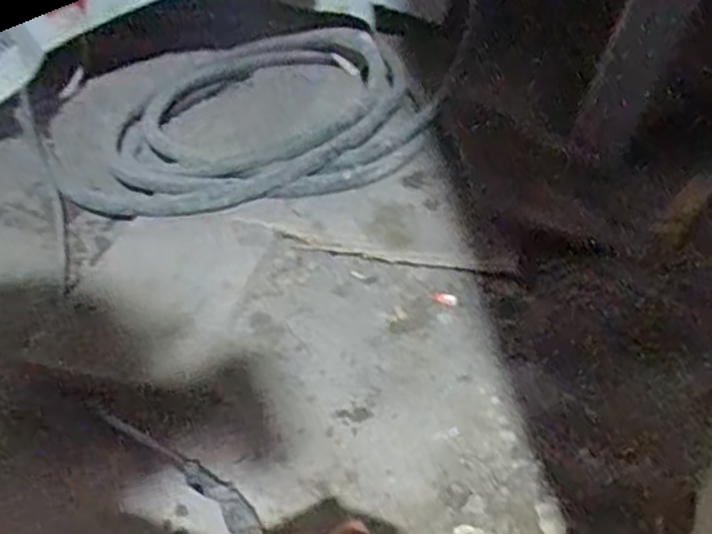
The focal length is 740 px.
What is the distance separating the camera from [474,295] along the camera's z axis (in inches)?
34.32

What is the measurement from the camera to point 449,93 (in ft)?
3.581

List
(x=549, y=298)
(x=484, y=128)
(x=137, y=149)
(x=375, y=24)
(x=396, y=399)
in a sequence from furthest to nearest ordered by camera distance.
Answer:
1. (x=375, y=24)
2. (x=137, y=149)
3. (x=484, y=128)
4. (x=549, y=298)
5. (x=396, y=399)

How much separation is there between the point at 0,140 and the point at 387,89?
687mm

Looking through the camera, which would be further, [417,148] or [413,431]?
[417,148]

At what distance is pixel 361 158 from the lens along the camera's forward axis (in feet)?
3.386

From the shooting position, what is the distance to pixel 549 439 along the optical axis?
2.197 feet

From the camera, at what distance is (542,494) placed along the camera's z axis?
0.611m

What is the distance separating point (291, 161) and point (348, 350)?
0.296 metres

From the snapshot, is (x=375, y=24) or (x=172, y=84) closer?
(x=172, y=84)

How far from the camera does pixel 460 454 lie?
659mm

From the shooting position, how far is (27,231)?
1.079m

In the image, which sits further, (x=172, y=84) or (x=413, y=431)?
(x=172, y=84)

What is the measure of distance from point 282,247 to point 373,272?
11.8 centimetres

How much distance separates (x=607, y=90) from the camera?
88.8 cm

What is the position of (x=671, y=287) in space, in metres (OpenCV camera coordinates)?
(0.349, 0.023, 0.819)

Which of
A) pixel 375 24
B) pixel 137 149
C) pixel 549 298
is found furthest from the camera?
pixel 375 24

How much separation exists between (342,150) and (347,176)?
0.046m

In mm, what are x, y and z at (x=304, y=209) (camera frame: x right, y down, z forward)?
(-66, -74, 952)

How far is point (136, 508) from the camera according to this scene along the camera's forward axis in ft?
2.129

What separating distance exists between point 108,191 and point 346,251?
0.394 metres

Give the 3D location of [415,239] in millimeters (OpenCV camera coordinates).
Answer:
(76, -35, 949)

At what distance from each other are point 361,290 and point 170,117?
0.599m
